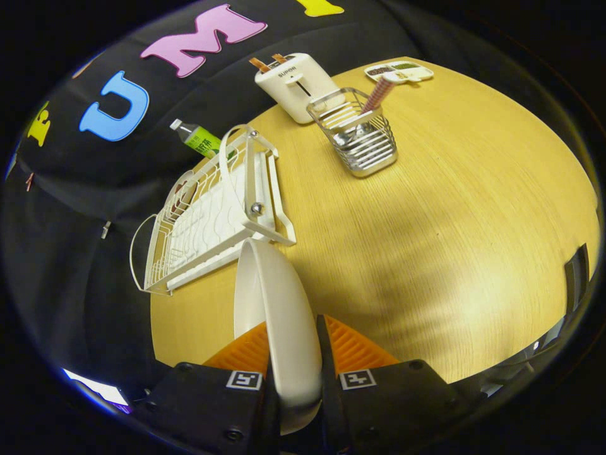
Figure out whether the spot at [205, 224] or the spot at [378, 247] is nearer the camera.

spot at [378, 247]

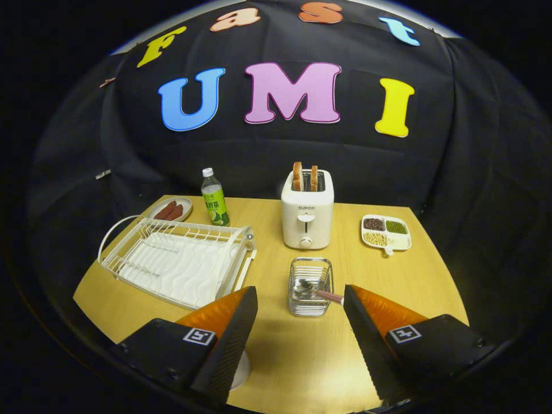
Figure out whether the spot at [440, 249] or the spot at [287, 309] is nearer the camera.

spot at [287, 309]

